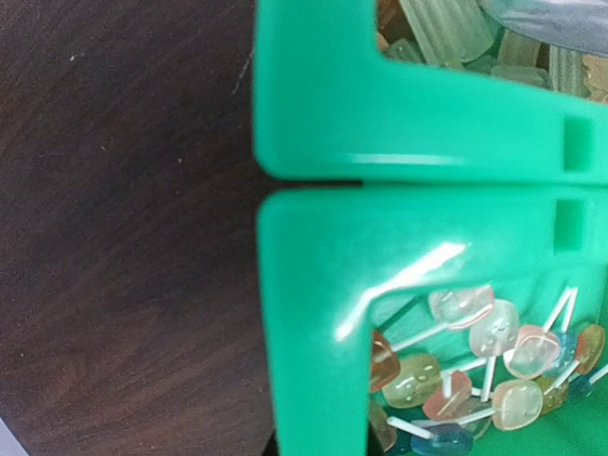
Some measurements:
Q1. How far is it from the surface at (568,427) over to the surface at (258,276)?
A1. Between the surface at (568,427) and the surface at (258,276), the distance is 6.3 in.

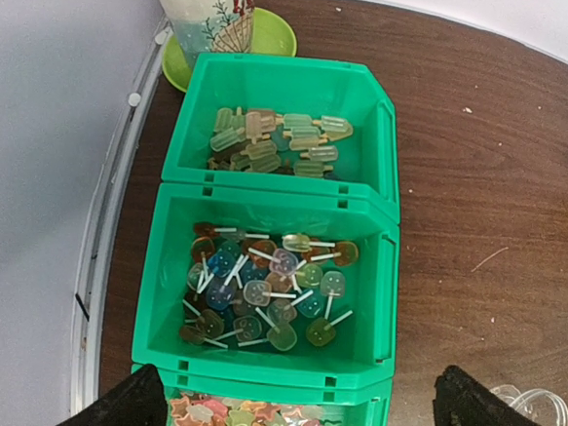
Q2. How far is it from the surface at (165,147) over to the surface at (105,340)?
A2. Between the surface at (165,147) and the surface at (105,340), the distance is 7.6 in.

